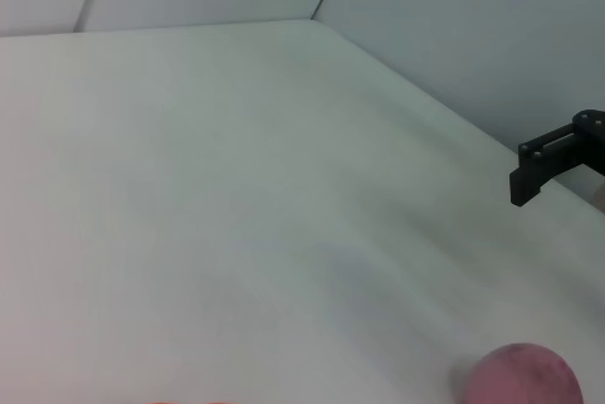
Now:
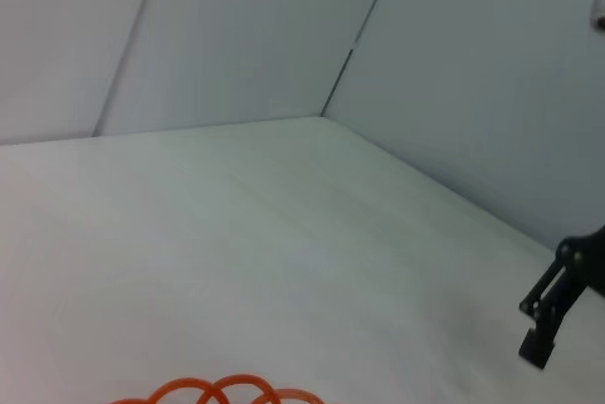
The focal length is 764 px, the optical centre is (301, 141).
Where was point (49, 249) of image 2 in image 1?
[26, 156]
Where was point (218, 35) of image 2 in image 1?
out of view
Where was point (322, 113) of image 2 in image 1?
[313, 16]
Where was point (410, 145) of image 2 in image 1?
[402, 54]
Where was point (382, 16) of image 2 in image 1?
out of view
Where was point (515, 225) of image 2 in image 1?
[502, 142]
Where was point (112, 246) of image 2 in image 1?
[93, 154]
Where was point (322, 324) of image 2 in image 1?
[306, 241]
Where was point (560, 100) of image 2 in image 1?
[561, 16]
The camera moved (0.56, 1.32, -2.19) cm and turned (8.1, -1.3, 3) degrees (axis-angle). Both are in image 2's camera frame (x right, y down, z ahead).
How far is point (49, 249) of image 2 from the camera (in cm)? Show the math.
Match in image 1: (26, 156)
Lens distortion: small
Corrected for the turn = (26, 156) rotated by (-8.1, 1.3, -3) degrees = (46, 279)
Disparity in y = 279 - 249 = 30 px
Pixels from centre = 279 - 141 = 138 px
Depth = (focal length · move down - pixels from centre · move ahead) / disparity = (764 · 1.32 - 138 · (-2.19)) / 30 = (1008.48 - (-302.22)) / 30 = 1310.7 / 30 = 43.7 cm
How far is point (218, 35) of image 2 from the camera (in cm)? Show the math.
Match in image 1: out of view, so can't triangulate
Depth by eye ≈ 68.1 cm
